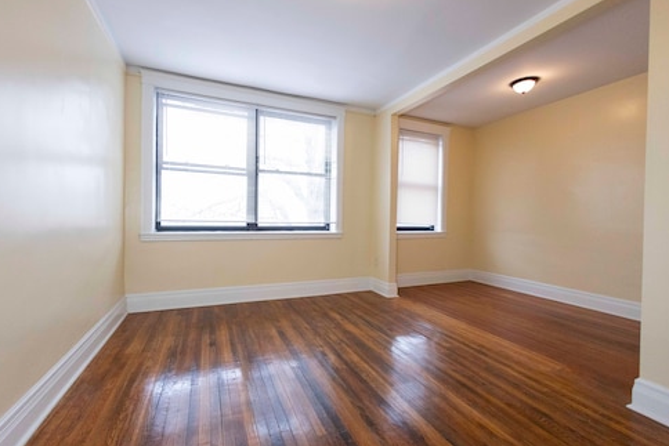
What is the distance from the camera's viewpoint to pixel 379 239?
3.97m

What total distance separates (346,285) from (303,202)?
51.2 inches

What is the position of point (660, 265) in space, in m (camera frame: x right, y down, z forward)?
(1.73, 0.23, 1.66)

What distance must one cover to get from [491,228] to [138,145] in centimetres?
504

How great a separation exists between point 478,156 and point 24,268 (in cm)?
550

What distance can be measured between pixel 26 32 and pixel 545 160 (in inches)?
202

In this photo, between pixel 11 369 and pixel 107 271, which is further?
pixel 107 271

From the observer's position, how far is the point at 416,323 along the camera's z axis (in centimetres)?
291

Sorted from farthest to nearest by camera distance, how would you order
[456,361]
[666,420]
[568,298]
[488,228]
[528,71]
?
[488,228] > [568,298] > [528,71] > [456,361] > [666,420]

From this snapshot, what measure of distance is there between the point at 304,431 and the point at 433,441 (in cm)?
61

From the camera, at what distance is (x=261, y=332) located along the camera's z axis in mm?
2534

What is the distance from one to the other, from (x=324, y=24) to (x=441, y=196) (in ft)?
11.1

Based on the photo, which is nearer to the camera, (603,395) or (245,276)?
(603,395)

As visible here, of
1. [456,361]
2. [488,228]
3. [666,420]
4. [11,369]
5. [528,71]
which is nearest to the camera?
[11,369]

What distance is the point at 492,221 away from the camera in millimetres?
4697

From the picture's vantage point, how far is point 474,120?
4.59 m

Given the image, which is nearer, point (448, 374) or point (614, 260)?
point (448, 374)

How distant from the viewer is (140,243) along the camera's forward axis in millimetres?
2857

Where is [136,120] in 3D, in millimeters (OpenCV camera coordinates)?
(-2125, -1089, 2786)

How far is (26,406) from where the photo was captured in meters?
1.24

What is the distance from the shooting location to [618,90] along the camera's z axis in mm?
3314

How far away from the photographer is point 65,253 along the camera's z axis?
1.57m

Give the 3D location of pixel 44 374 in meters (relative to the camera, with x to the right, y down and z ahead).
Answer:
(-1.57, 0.82, 1.41)
